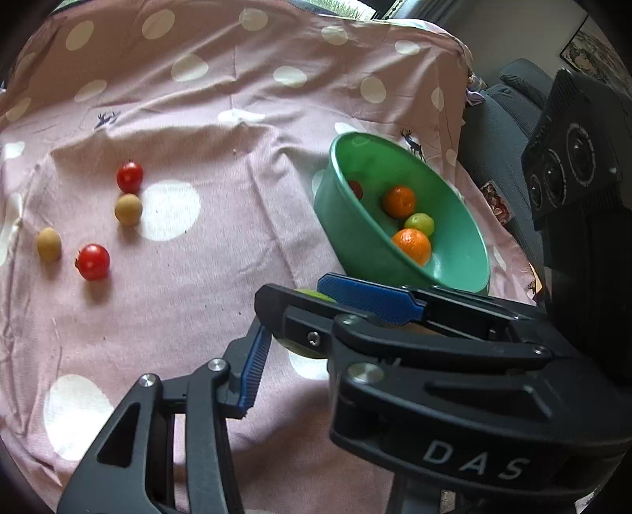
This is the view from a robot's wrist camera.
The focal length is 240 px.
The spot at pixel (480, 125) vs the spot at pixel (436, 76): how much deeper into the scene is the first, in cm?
Subtracting the depth of the spot at pixel (436, 76) from that of the spot at pixel (480, 125) gives 14.0 centimetres.
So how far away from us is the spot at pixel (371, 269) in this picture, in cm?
In this image, the depth of the spot at pixel (371, 269) is roughly 17.0 centimetres.
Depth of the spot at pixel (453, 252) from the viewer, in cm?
The depth of the spot at pixel (453, 252) is 26.7 centimetres.
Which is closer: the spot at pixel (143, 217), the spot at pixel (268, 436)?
Looking at the spot at pixel (143, 217) and the spot at pixel (268, 436), the camera sits closer to the spot at pixel (268, 436).
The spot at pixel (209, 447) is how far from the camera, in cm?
The spot at pixel (209, 447) appears at a camera distance of 4.2 centimetres.
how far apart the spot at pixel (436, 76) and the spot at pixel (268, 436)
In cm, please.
Going straight from the spot at pixel (436, 76) to the spot at pixel (268, 436) covers 73.3 centimetres.
